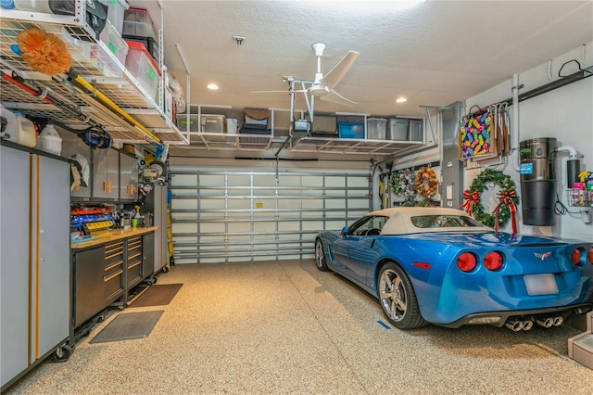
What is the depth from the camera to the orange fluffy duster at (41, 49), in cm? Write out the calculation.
Edge pixels: (16, 40), (72, 63)
Actual size parallel to the image plane ≈ 32.9 cm
Size in pixels = √((72 - 16)² + (63 - 40)²) = 61 px
Focal length ≈ 260 px
Distance from the camera = focal length × actual size / size in pixels = 260 × 32.9 / 61 = 140.2 cm
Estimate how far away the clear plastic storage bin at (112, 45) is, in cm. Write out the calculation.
Edge pixels: (107, 20), (123, 64)
Actual size parallel to the image plane ≈ 32.7 cm
Size in pixels = √((123 - 107)² + (64 - 20)²) = 47 px
Distance from the camera = focal length × actual size / size in pixels = 260 × 32.7 / 47 = 180.9 cm
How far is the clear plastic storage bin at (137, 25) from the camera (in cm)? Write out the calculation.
Edge pixels: (122, 30), (156, 30)
Actual size parallel to the image plane ≈ 30.5 cm
Size in pixels = 156 - 122 = 34 px
Distance from the camera = focal length × actual size / size in pixels = 260 × 30.5 / 34 = 233.2 cm
